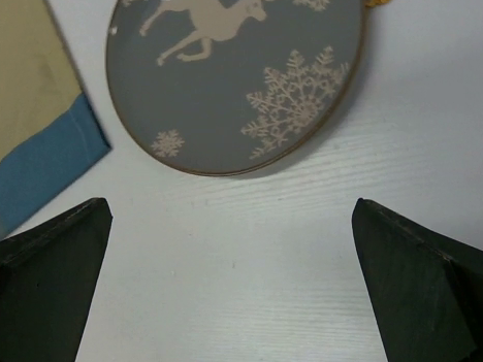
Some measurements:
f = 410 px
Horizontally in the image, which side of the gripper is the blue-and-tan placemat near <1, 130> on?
left
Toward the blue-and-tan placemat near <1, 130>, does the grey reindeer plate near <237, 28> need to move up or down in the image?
down
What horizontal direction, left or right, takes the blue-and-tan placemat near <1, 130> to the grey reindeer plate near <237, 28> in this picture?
right
